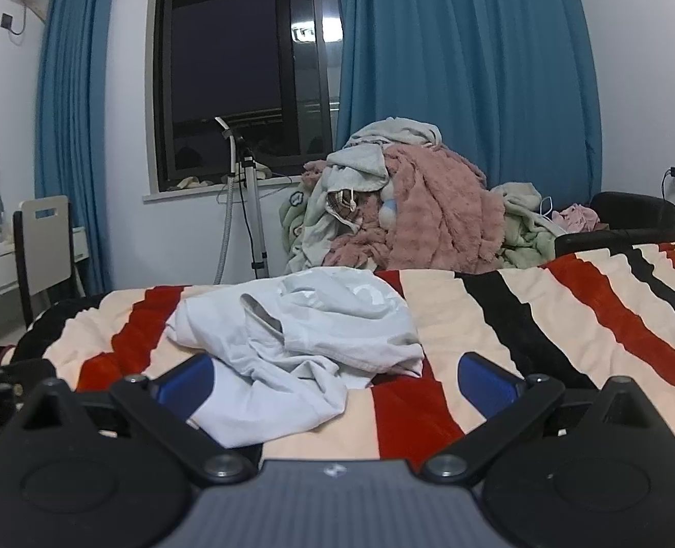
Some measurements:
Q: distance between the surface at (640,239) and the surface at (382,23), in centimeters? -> 147.8 cm
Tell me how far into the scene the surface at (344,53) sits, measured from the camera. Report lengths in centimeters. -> 158.5 cm
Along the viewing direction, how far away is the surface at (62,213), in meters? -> 1.257 m
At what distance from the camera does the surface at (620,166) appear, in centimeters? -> 154.9 cm
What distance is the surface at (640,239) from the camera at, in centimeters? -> 104.6 cm
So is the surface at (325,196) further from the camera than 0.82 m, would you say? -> yes
